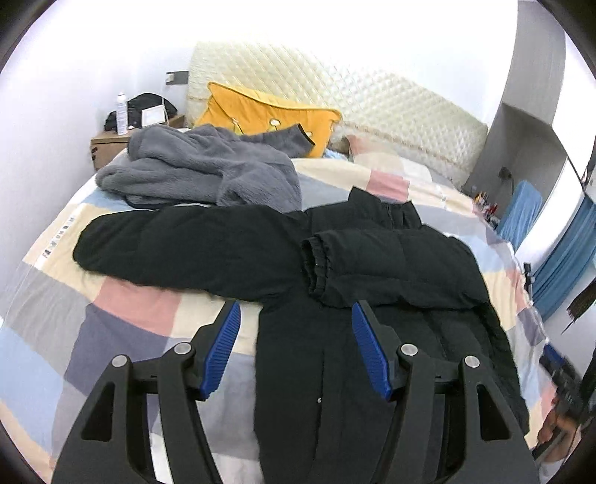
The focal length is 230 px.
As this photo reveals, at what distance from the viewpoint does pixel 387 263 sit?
0.369 meters

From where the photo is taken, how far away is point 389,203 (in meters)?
0.603

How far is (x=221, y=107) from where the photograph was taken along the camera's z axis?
0.830 metres

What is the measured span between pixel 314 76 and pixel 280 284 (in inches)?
38.69

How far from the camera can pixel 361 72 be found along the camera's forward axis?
81.9cm

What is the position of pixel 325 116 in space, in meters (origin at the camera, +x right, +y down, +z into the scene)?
(0.129, -0.558, 0.874)

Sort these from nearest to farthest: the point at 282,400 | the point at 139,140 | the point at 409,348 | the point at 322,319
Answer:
the point at 409,348 < the point at 282,400 < the point at 322,319 < the point at 139,140

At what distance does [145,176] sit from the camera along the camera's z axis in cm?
45.7

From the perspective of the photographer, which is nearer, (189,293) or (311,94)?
(189,293)

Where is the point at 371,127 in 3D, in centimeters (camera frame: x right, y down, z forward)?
(37.7, -58.5, 98.7)

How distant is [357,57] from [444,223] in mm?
881

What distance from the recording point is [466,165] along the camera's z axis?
1.046 m

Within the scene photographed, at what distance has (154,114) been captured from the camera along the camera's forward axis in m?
0.864

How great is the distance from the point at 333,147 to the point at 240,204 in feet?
2.678

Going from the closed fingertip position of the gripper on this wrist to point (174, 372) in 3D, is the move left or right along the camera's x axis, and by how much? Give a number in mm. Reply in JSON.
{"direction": "left", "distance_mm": 40}

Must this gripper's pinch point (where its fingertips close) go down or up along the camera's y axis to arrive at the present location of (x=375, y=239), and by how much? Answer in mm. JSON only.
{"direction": "up", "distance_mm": 44}

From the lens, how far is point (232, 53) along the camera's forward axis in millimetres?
764

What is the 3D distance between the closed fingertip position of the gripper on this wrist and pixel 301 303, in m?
0.225

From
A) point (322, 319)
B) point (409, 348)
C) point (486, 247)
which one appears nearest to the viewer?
point (409, 348)

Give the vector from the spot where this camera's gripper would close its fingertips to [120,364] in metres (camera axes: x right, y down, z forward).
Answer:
(-0.063, 0.008, -0.075)

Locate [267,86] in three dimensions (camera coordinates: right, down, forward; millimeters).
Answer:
(-131, -744, 879)

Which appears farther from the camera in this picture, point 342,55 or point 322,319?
point 342,55

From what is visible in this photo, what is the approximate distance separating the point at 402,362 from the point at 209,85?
1131mm

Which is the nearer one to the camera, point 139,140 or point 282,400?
point 282,400

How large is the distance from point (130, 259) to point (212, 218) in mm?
169

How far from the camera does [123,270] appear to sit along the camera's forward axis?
0.318m

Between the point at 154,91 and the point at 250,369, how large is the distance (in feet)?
4.853
